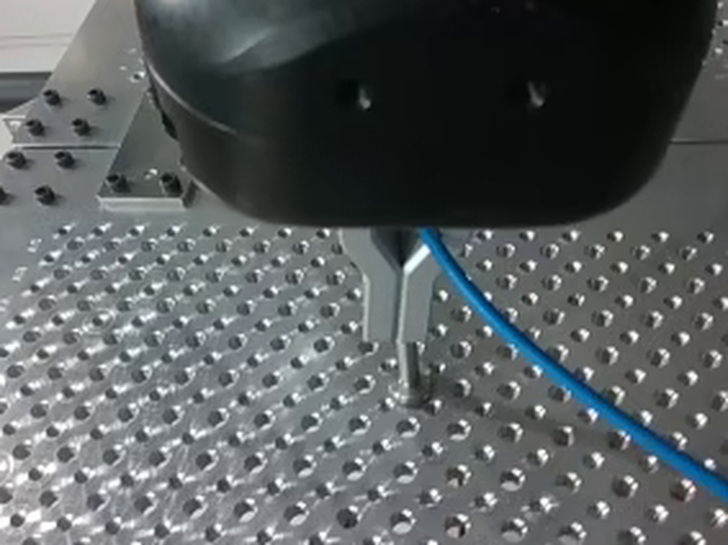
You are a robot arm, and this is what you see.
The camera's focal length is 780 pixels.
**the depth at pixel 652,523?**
Depth: 11.1 inches.

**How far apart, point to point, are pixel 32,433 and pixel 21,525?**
Looks like 1.7 inches.

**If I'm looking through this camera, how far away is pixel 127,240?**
Depth: 15.9 inches.

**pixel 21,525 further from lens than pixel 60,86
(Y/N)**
N.

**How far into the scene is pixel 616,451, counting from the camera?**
11.9 inches from the camera.

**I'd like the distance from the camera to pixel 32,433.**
Maybe 13.0 inches.

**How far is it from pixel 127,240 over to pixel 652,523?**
Around 10.9 inches.

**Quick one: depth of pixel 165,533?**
I'd estimate 11.6 inches.

